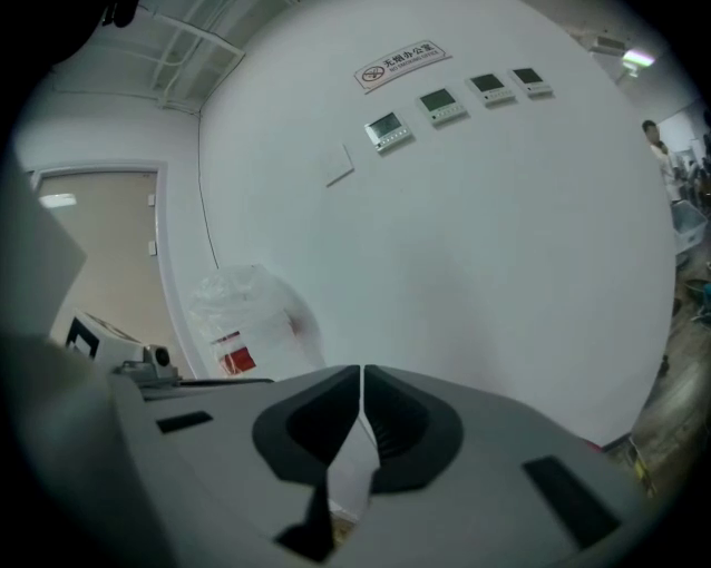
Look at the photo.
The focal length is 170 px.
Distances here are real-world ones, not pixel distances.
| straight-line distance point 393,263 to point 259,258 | 530 mm |
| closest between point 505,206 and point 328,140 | Point 505,206 |
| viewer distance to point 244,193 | 613 mm |
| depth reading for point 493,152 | 239 mm |
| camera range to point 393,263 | 391 mm |
